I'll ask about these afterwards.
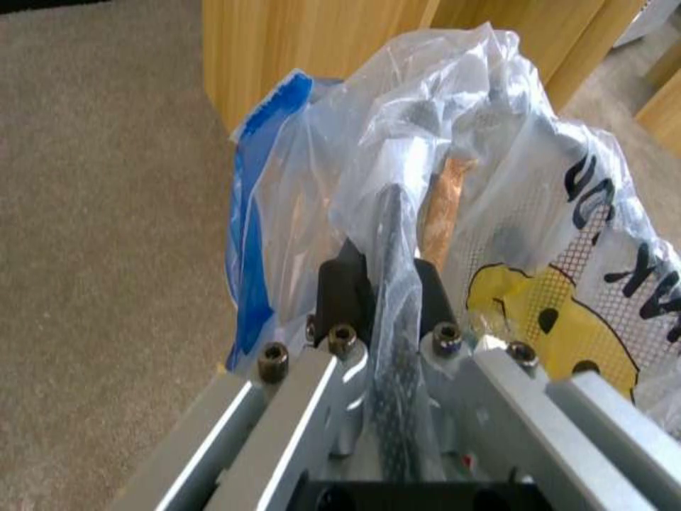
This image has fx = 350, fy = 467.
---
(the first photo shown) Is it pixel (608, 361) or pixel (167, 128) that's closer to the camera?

Of pixel (608, 361) and pixel (167, 128), the camera is closer to pixel (608, 361).

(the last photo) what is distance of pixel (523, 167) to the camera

Seen from the camera, pixel (523, 167) lies at a depth of 17.7 centimetres.

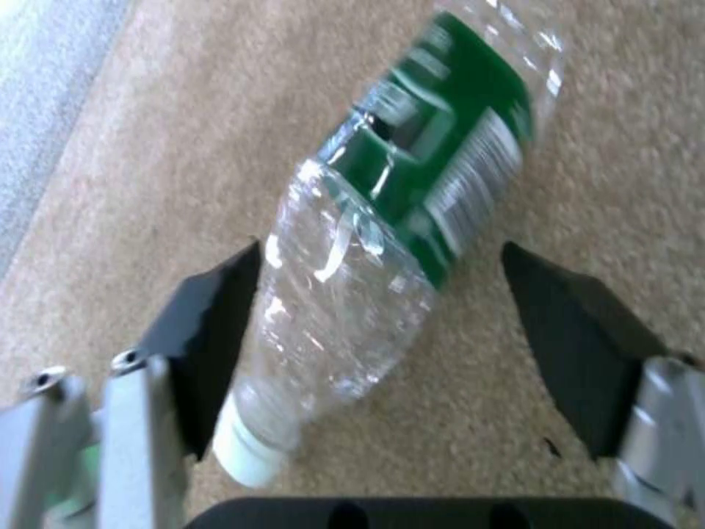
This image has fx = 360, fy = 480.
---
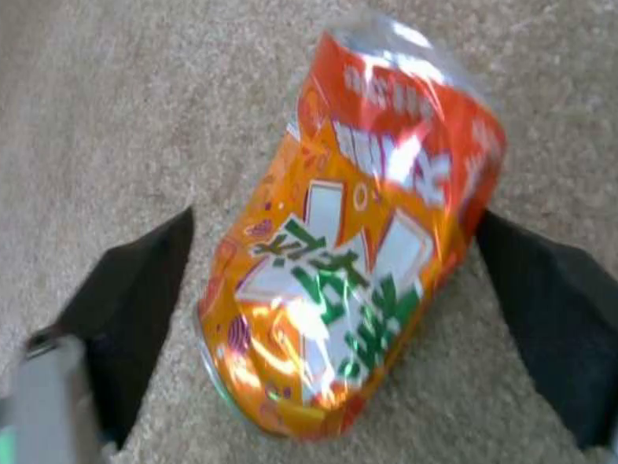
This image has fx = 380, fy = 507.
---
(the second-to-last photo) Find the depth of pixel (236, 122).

From the lens, pixel (236, 122) is about 28.9 centimetres away.

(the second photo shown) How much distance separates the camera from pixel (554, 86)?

Pixel (554, 86) appears at a camera distance of 16.3 centimetres.

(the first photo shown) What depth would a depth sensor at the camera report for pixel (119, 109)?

The z-distance from the camera to pixel (119, 109) is 58.7 centimetres.

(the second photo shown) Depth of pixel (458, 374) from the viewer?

The depth of pixel (458, 374) is 14.8 centimetres.

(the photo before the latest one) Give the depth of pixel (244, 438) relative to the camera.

The estimated depth of pixel (244, 438) from the camera is 15.6 centimetres.

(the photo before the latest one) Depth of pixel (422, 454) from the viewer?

The range from the camera to pixel (422, 454) is 14.5 centimetres.

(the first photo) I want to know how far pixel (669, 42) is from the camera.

Pixel (669, 42) lies at roughly 154.6 centimetres from the camera.

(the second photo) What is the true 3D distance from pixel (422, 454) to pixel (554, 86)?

Measured in 3D, the distance from pixel (422, 454) to pixel (554, 86) is 13.6 centimetres.

